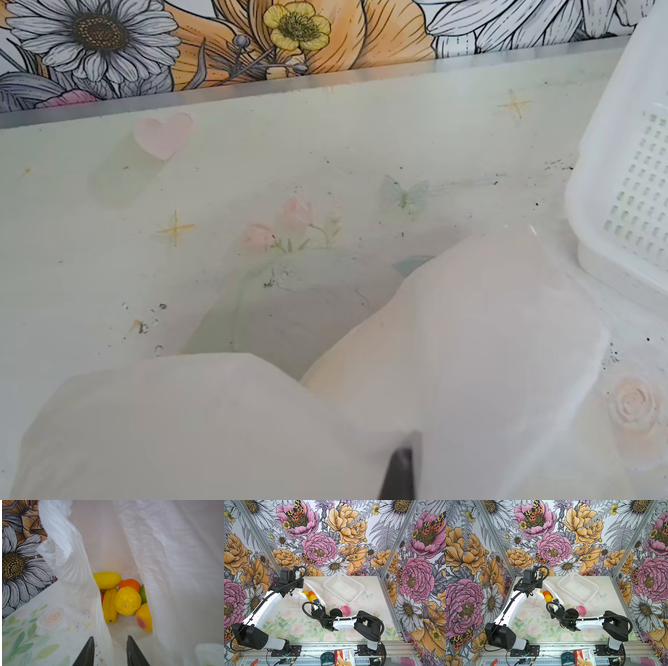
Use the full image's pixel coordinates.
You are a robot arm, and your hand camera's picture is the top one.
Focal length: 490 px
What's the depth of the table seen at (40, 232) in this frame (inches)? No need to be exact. It's 18 inches away.
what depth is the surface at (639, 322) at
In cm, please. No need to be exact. I'd say 37 centimetres.
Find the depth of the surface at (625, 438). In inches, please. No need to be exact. It's about 13 inches away.
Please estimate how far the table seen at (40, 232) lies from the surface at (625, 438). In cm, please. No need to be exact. Somewhere around 49 centimetres.
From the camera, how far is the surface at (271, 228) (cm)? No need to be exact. That's 44 centimetres.
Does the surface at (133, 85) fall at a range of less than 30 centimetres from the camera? nope
